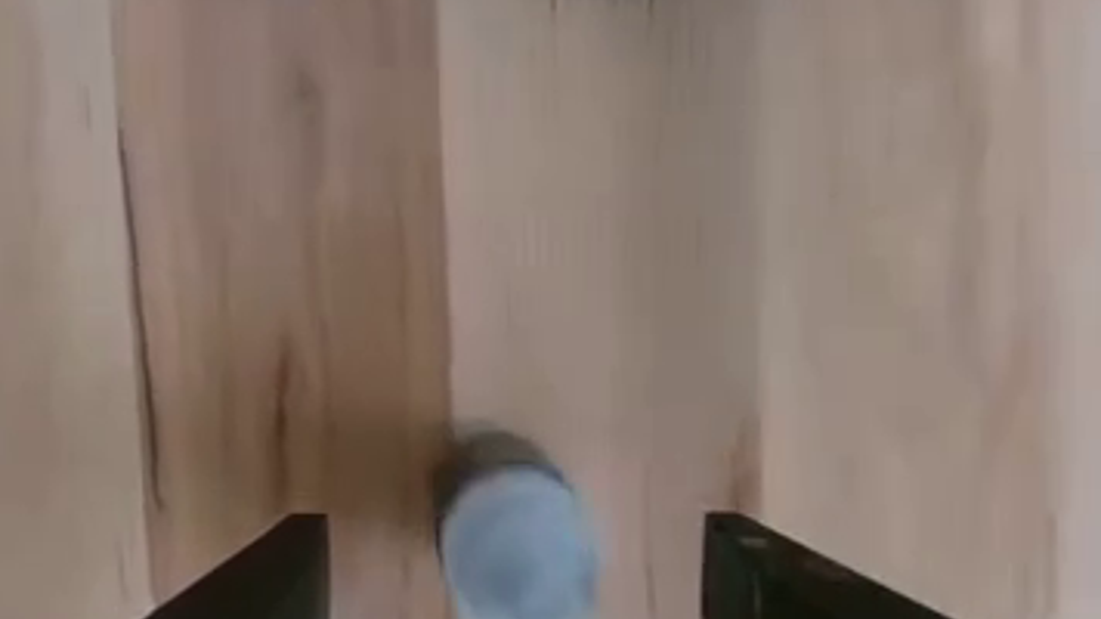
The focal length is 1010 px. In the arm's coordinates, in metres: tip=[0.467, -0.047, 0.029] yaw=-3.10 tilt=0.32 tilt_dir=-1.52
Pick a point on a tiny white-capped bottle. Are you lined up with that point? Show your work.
Tiny white-capped bottle: pixel (514, 530)
Where the gripper would land: (518, 552)
Gap right in the image ≈ 0.000 m
Gap up in the image ≈ 0.002 m
Image right, in the arm's axes = (cos(yaw), sin(yaw)) = (cos(-3.10), sin(-3.10)) = (-0.999, -0.042)
Image up, in the arm's axes = (-sin(yaw), cos(yaw)) = (0.042, -0.999)
Move = gap right * image right + gap up * image up = 0.000 * (-0.999, -0.042) + 0.002 * (0.042, -0.999) = (0.000, -0.002) m
Goal = tip + move = (0.467, -0.047) + (0.000, -0.002) = (0.467, -0.049) m
Length of the move = sqrt(0.000^2 + (-0.002)^2) = 0.002 m
Lined up (within 0.02 m)? 0.002 < 0.02, so yes
